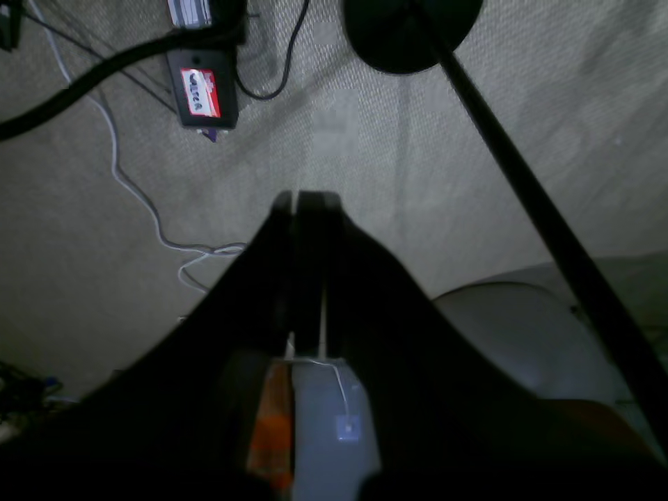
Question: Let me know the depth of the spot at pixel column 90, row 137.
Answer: 29.7 inches

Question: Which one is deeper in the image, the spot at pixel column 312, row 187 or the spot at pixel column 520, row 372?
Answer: The spot at pixel column 520, row 372

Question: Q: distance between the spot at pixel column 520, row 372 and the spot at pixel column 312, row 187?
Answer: 28.5 inches

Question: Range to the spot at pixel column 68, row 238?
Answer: 37.6 inches

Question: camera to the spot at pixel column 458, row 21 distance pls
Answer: 23.3 inches

